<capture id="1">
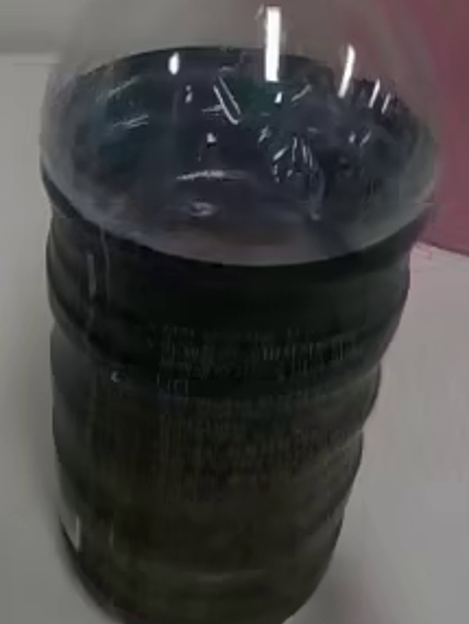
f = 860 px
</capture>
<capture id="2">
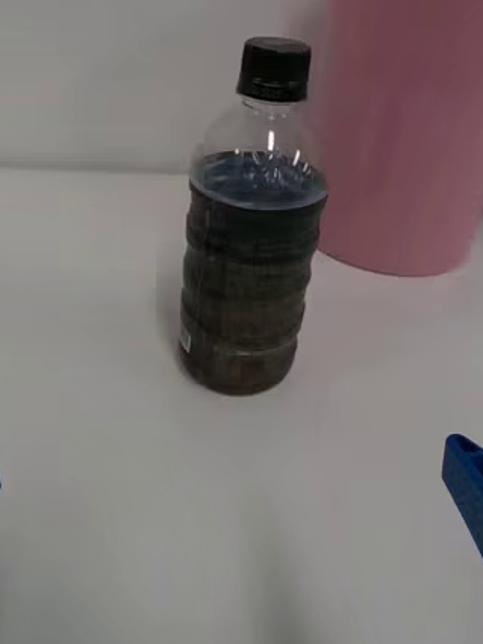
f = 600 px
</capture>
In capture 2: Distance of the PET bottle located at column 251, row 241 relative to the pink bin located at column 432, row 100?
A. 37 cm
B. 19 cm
B

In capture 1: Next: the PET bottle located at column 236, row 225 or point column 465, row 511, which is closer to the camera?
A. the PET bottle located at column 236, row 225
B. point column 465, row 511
A

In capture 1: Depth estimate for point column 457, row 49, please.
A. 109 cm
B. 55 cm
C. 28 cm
C

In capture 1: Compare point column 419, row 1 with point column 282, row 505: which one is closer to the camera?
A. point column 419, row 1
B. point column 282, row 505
B

